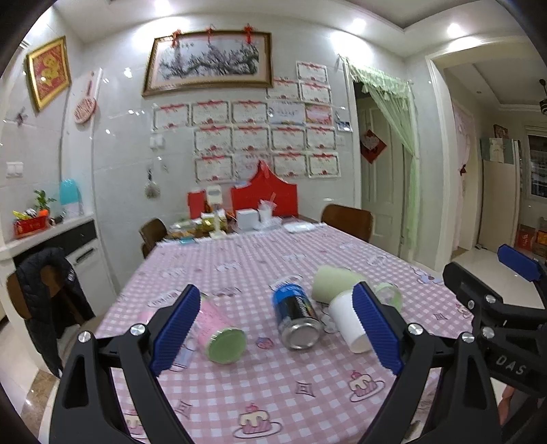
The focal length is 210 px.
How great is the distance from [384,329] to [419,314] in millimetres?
362

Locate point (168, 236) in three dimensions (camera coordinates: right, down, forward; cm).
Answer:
(-52.5, 3.9, 94.5)

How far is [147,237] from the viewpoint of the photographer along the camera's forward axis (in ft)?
2.813

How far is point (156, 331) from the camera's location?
0.234 feet

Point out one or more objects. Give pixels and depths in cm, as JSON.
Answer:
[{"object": "pink-and-green can", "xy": [219, 328], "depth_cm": 25.6}]

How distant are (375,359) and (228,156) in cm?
139.4

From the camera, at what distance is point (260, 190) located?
1.260 m

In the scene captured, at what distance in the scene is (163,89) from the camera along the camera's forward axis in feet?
3.592

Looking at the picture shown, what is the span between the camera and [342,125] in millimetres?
1538

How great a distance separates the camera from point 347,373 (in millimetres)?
230

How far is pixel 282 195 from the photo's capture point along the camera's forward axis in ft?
4.289

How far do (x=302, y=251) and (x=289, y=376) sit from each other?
1.677 ft

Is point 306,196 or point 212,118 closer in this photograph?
point 212,118

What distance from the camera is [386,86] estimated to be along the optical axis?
1.530m

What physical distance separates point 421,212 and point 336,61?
1.823 metres

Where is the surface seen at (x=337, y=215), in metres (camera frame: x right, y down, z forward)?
(0.364, -0.073, 1.181)

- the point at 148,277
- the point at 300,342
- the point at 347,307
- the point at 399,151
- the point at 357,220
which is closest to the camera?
the point at 300,342

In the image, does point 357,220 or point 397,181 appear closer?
point 357,220
